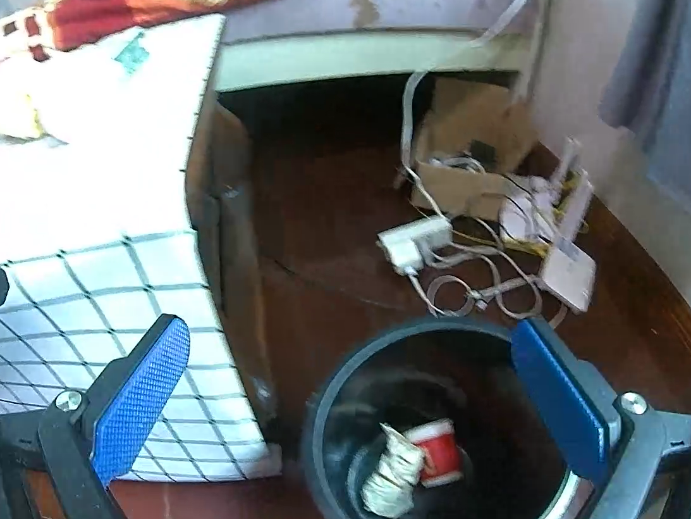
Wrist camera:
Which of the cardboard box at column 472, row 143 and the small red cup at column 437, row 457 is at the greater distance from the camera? the cardboard box
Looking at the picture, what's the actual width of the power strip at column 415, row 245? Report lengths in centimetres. 8.7 cm
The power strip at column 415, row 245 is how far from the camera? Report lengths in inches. 27.7 in
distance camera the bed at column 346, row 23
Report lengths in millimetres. 709 mm
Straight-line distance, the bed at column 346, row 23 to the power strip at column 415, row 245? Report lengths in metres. 0.449 m
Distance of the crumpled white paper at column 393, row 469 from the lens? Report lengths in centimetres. 39.4 cm
